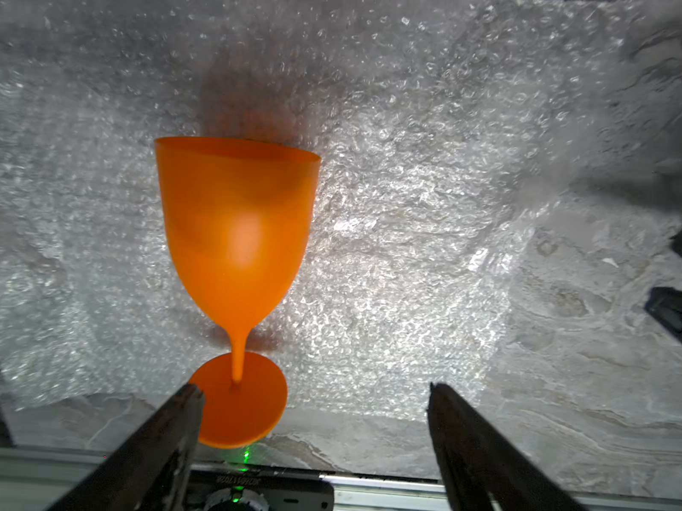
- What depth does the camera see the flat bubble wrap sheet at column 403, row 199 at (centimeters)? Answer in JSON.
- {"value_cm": 20.4}
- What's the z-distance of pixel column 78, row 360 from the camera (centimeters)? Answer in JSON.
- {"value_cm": 24.4}
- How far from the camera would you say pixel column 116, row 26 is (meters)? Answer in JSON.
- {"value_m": 0.156}
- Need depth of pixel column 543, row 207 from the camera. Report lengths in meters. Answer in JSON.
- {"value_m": 0.212}
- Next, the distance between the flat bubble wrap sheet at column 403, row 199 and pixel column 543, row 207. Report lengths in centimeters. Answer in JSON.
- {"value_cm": 9.9}
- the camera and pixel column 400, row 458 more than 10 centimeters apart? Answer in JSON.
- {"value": true}
